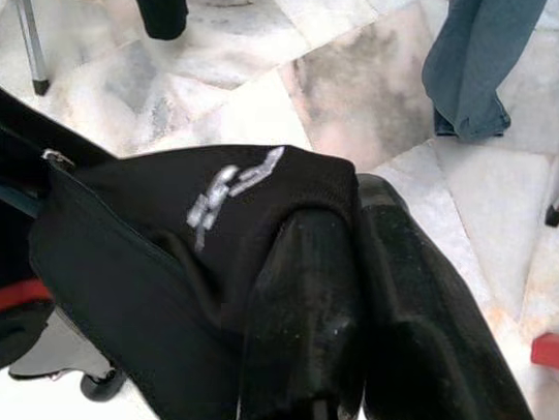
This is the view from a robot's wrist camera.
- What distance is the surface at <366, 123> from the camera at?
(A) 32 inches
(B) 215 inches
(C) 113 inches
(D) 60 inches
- (A) 32 inches
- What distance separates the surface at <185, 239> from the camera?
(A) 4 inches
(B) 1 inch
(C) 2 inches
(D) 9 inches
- (A) 4 inches
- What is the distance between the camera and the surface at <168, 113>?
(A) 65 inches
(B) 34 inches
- (B) 34 inches
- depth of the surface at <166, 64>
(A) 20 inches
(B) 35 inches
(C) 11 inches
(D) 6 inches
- (B) 35 inches
